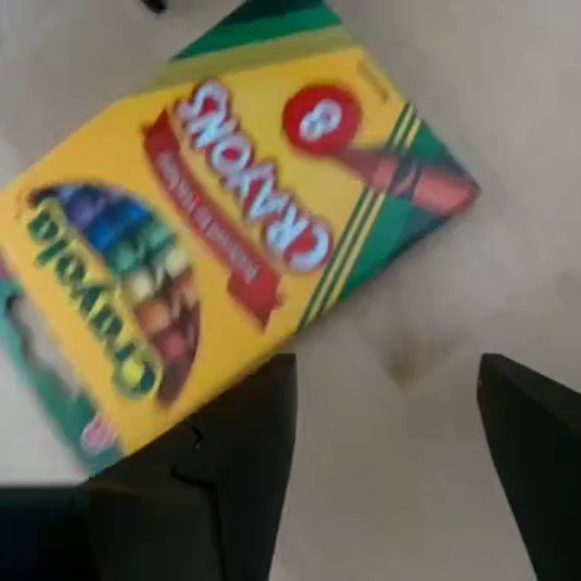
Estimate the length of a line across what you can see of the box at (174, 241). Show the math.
Actual span: about 11.5 cm
Edge pixels: (15, 363), (388, 80)
Span in pixels = sqrt((388 - 15)^2 + (363 - 80)^2) = 468 px
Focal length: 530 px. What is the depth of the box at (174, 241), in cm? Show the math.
Depth = focal length * actual span / span in pixels = 530 * 11.5 / 468 = 13.0 cm
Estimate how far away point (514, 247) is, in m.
0.120
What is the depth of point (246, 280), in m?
0.120
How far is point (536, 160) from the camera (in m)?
0.122
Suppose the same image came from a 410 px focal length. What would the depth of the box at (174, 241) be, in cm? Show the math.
Depth = focal length * actual span / span in pixels = 410 * 11.5 / 468 = 10.1 cm
